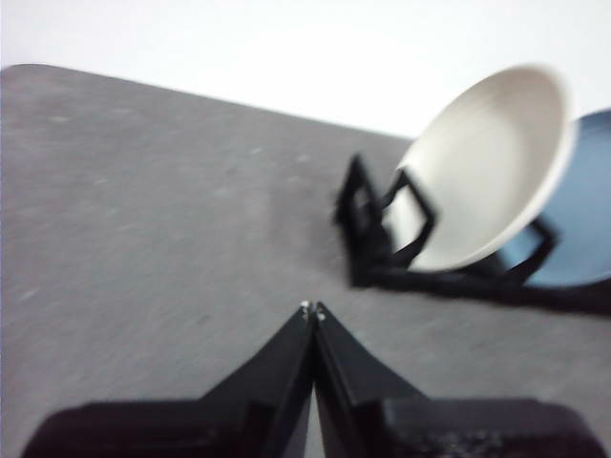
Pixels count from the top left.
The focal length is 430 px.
| the surface at <242, 217> to the surface at <526, 362> dist | 11.1 in |
| depth of the surface at <242, 217> | 17.1 in |
| further back: the surface at <526, 362> or the surface at <22, 367> | the surface at <526, 362> |
| the surface at <276, 220> camera range | 17.5 in |
| the surface at <486, 301> observed depth | 16.2 in |
| depth reading for the surface at <163, 405> | 2.2 in |
| the surface at <586, 390> distance from lens | 13.3 in |
| direct distance the surface at <22, 367>–the surface at <586, 390> | 15.3 in |
